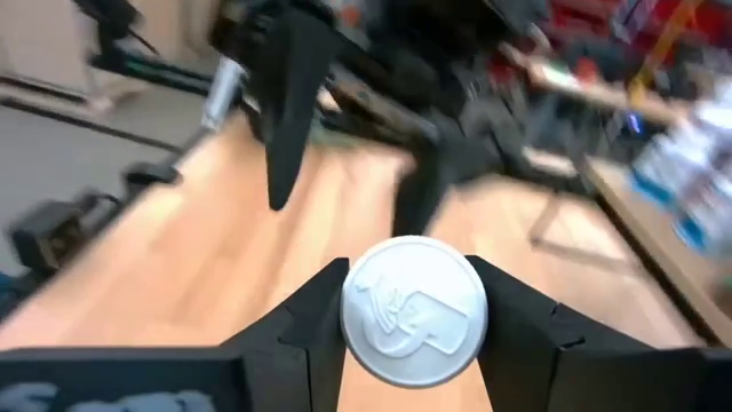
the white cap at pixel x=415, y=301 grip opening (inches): 1.3
